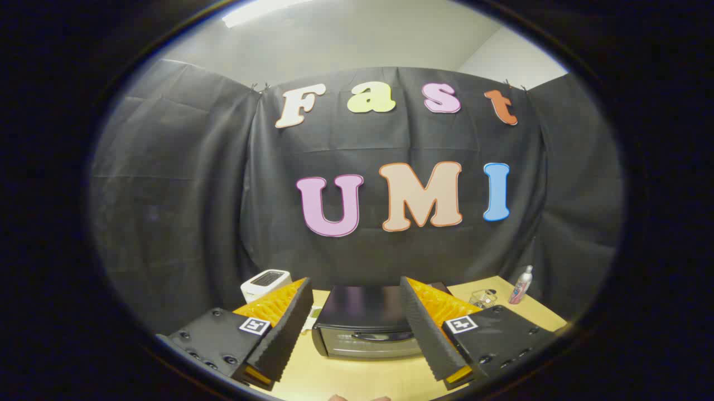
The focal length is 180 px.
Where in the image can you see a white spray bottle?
(521, 285)

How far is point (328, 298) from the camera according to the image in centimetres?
43.1

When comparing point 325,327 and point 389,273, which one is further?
point 389,273

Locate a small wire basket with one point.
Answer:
(483, 298)

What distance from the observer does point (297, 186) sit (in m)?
0.791

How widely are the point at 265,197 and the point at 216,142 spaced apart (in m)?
0.425

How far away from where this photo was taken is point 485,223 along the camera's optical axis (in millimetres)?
710

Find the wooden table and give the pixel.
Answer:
(357,379)

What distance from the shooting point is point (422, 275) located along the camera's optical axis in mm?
746

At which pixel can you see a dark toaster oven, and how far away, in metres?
(366, 319), 0.331 metres

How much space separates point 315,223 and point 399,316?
56.9 cm

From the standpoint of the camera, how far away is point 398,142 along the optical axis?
0.733 m

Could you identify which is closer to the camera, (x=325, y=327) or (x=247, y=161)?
(x=325, y=327)

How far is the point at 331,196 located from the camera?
0.775m

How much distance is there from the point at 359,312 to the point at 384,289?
142 millimetres

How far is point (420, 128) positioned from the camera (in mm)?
721

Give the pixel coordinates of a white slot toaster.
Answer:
[266, 283]

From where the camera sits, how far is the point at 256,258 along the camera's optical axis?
813 mm

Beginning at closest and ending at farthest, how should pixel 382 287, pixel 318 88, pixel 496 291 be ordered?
pixel 382 287 → pixel 496 291 → pixel 318 88

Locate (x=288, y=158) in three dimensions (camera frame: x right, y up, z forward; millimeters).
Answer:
(-347, 271, 794)

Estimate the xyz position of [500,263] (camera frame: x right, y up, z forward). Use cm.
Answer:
(72.9, -33.6, 70.9)

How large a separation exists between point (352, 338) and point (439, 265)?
58.9cm
